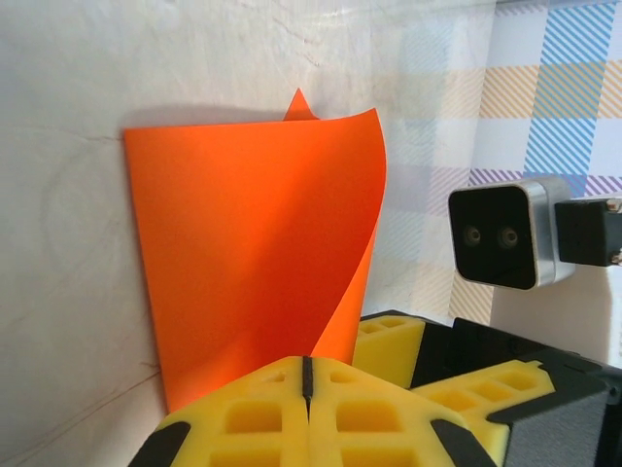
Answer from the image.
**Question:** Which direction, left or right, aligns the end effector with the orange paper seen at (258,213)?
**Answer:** Looks like left.

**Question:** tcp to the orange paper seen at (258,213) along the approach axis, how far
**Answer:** 0.027 m along the approach axis.

